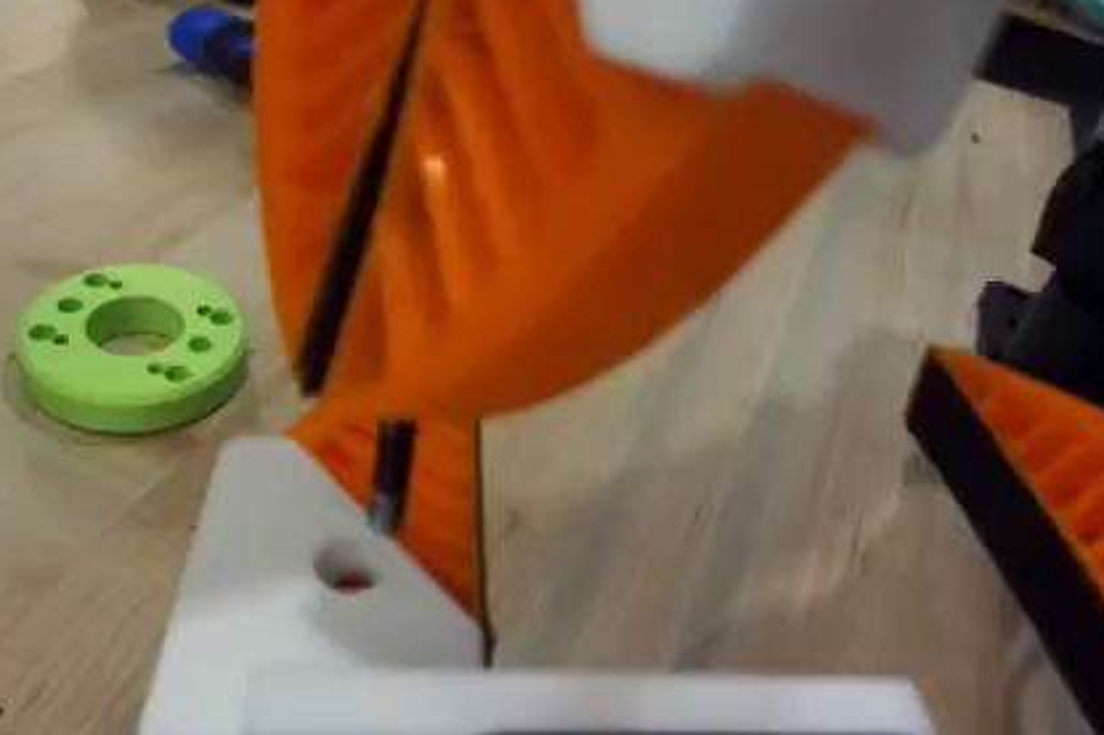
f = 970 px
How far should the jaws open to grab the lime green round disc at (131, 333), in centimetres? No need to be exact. 9cm
